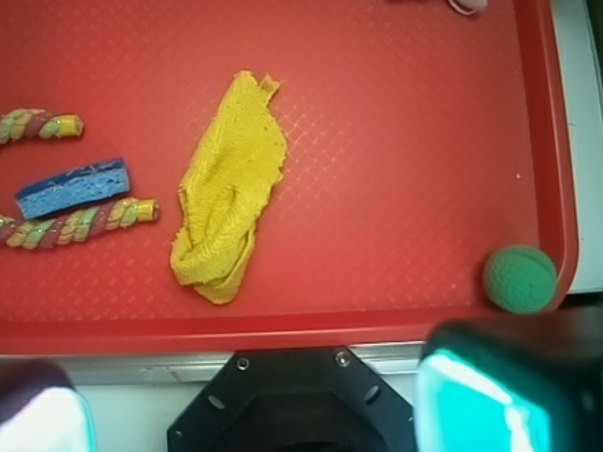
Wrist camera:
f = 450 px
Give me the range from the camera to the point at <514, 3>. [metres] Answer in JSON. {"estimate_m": 0.321}
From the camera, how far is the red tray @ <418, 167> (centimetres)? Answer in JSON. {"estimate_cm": 30.5}
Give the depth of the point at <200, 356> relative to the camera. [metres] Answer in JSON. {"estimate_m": 0.288}
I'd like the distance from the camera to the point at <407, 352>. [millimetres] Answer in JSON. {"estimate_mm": 295}
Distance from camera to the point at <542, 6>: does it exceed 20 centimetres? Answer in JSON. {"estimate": true}
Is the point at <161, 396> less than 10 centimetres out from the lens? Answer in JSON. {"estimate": false}
